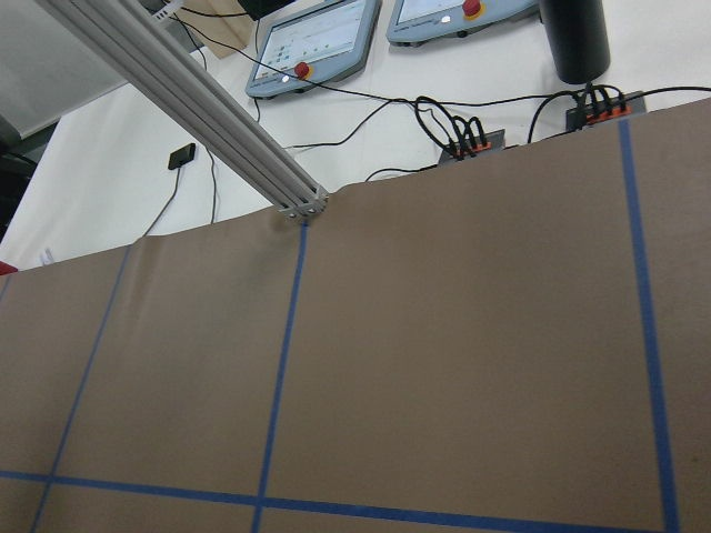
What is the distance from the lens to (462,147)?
684mm

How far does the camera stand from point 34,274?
941 mm

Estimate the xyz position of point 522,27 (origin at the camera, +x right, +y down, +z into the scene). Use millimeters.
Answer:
(262, -373, 803)

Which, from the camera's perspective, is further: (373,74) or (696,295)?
(373,74)

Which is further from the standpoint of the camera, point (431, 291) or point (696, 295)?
point (431, 291)

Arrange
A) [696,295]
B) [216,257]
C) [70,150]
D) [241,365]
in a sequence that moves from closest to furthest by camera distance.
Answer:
1. [696,295]
2. [241,365]
3. [216,257]
4. [70,150]

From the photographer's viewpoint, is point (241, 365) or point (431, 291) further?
point (241, 365)

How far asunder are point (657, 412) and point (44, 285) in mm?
942

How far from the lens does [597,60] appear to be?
660 mm

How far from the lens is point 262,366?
0.613 meters

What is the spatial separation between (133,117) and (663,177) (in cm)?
117.1

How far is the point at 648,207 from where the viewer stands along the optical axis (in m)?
0.487

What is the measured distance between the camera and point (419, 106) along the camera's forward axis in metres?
0.829

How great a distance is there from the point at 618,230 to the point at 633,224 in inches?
0.56

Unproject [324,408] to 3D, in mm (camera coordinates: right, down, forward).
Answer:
(-33, 155, 552)

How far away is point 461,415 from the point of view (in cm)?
48.3

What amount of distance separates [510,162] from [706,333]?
260 millimetres

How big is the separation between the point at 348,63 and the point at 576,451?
2.416ft

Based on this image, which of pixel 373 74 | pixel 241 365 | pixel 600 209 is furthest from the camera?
pixel 373 74

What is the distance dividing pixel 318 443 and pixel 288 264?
0.231 m

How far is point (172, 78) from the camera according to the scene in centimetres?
51.4

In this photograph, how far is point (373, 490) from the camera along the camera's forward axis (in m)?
0.490

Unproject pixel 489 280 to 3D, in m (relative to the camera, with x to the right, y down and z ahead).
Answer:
(0.138, 0.016, 0.529)
